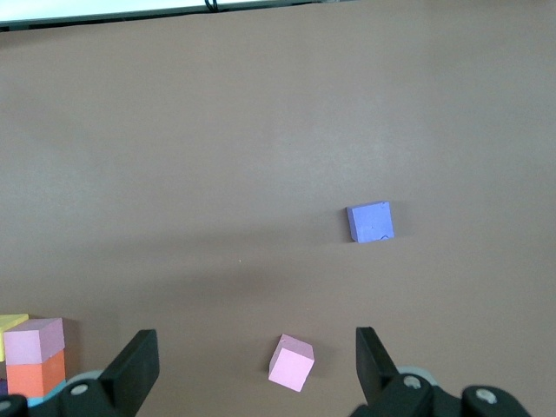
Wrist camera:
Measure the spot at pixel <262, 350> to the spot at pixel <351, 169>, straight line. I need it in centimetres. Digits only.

37.1

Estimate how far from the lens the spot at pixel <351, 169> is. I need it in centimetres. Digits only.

60.4

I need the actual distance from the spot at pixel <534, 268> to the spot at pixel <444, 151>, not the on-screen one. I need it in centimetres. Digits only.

27.0

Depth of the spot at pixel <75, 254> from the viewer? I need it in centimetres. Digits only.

62.6

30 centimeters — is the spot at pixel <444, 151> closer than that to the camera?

No

